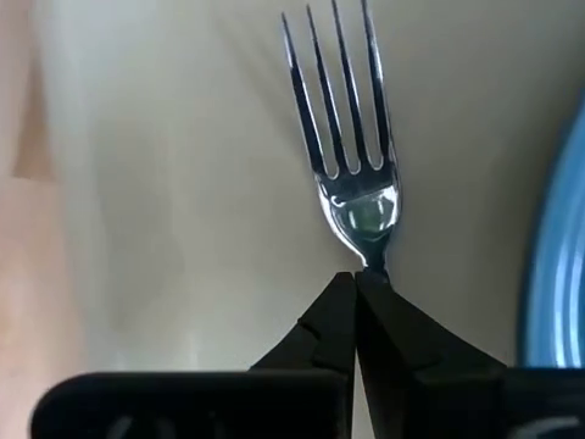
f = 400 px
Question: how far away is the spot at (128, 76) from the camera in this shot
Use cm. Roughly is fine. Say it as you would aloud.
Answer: twelve centimetres

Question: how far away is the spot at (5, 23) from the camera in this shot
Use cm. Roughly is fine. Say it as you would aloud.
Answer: thirteen centimetres

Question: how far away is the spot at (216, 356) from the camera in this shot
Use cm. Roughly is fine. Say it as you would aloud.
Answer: twelve centimetres

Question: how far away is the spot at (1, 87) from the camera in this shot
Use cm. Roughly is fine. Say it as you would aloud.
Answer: thirteen centimetres

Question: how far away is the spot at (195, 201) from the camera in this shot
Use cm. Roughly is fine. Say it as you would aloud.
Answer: twelve centimetres

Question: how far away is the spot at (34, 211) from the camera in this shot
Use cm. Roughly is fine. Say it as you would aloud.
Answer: thirteen centimetres

